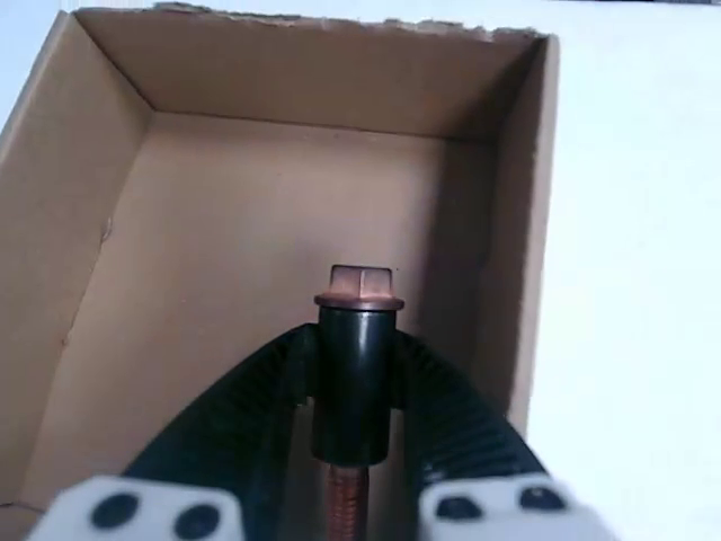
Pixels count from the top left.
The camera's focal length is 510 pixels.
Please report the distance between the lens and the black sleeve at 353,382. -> Roughly 4.9 in.
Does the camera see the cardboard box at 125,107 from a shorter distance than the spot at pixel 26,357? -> No.
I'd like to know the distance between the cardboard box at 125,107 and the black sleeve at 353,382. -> Roughly 5.7 in.
